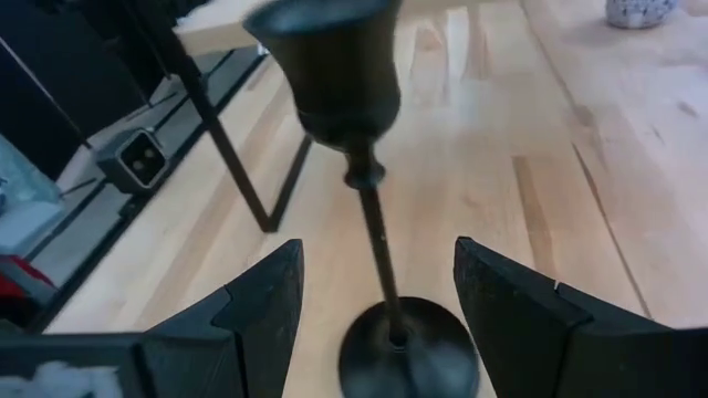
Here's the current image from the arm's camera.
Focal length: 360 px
### Which horizontal and vertical shift centers the end effector on the candle stick holder located at (371, 166), in millimeters? Leave out the unit. Positive means right and down.
(-6, -32)

### how far away is the candle stick holder located at (371, 166) from the camera in this shot
Use millimeters. Leave out the unit.
89

